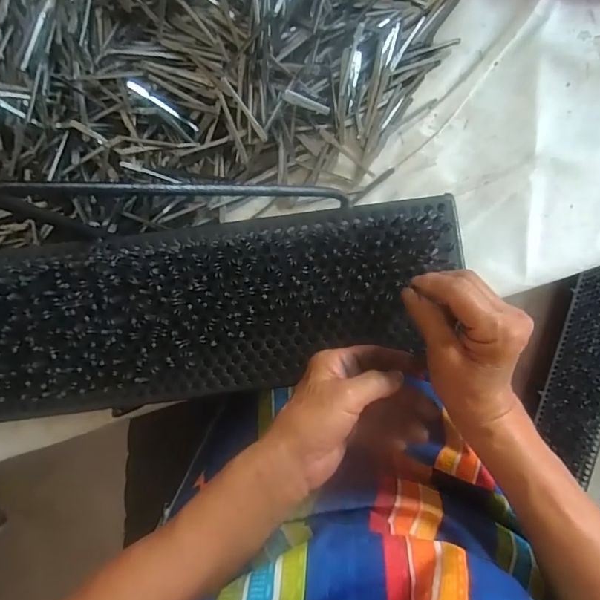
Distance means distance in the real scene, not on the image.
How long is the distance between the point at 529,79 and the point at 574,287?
588 mm

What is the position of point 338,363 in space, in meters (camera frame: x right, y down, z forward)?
(0.031, 0.048, 0.366)

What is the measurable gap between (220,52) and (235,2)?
4.7 centimetres

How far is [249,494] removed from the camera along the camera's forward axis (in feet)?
1.057

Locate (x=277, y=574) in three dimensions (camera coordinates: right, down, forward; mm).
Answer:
(-13, 170, 303)

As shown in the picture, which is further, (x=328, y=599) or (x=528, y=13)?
(x=528, y=13)

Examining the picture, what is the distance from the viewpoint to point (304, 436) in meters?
0.325

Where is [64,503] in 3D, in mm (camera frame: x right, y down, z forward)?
(-515, 450, 1119)

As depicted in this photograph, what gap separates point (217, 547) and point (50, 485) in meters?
0.942

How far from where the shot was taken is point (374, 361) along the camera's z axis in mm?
379

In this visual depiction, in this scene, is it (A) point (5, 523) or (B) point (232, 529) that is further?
(A) point (5, 523)

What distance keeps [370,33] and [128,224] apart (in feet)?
0.973

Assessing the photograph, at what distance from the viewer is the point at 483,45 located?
18.25 inches

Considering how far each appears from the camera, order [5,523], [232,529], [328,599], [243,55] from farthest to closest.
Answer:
[5,523] → [243,55] → [232,529] → [328,599]

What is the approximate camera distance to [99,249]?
42.2cm

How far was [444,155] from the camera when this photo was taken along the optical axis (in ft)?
1.542

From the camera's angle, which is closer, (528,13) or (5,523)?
(528,13)

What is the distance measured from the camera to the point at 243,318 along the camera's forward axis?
40.1cm

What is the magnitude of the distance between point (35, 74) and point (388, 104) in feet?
1.069

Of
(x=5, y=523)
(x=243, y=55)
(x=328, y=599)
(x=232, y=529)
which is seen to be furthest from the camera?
(x=5, y=523)

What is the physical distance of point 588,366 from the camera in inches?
35.58

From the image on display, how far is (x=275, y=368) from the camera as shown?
405 mm

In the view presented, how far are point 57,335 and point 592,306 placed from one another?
0.917 m
